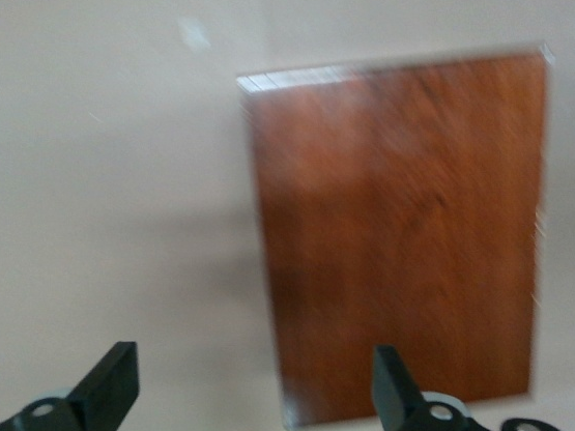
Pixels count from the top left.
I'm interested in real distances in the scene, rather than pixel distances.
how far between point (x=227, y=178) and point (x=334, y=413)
310 millimetres
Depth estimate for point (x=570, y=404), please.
675 millimetres
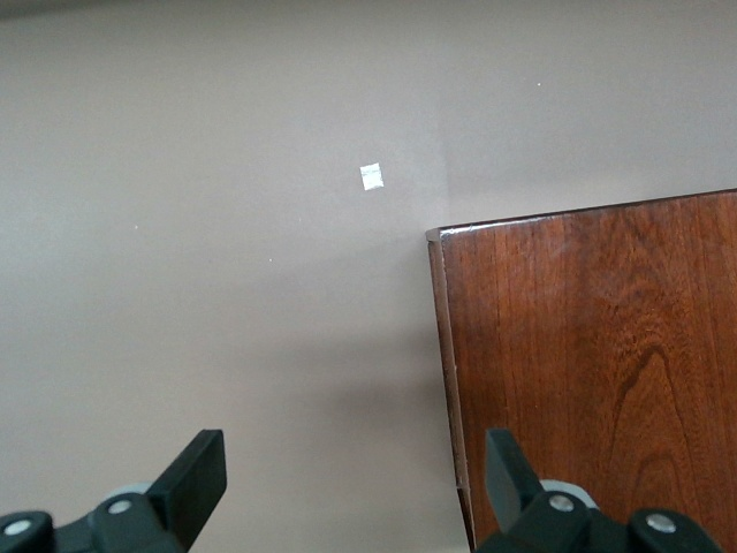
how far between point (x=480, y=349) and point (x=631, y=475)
161 millimetres
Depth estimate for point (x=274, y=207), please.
557 millimetres
